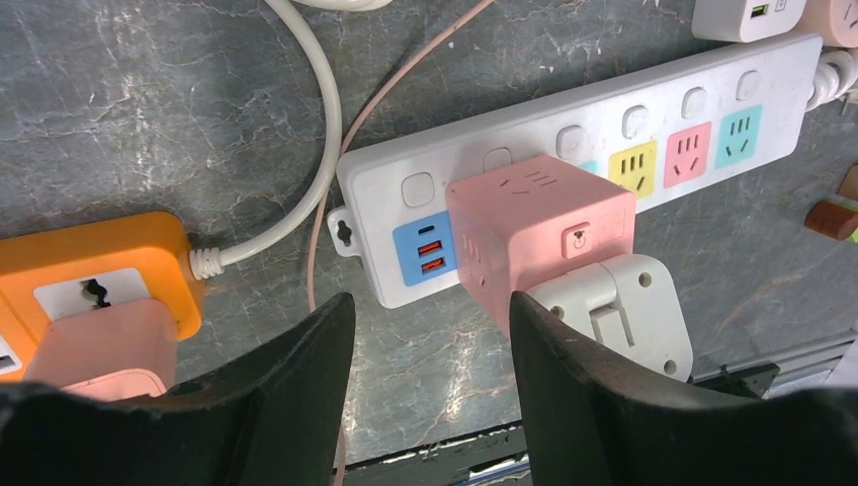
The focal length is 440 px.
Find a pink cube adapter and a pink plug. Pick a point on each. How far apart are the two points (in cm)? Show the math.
Pink cube adapter: at (531, 238), depth ≈ 16.6 cm
Pink plug: at (101, 350), depth ≈ 15.2 cm
Offset across the image ≈ 15.9 cm
Depth offset = 16.6 - 15.2 = 1.4 cm
Distance = √(offset across the image² + depth offset²) = √(15.9² + 1.4²) = 16.0 cm
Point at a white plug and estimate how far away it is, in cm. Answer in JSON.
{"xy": [620, 304], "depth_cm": 17.7}
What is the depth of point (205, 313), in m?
0.222
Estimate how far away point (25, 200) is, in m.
0.169
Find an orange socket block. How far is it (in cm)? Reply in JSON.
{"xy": [96, 268], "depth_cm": 16.2}
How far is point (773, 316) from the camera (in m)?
0.502
